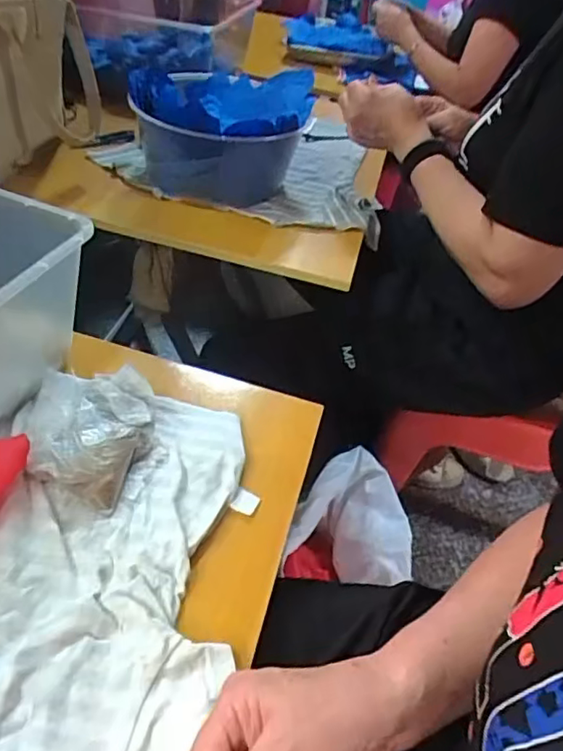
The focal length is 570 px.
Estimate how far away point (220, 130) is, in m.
0.689
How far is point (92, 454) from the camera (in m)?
0.459
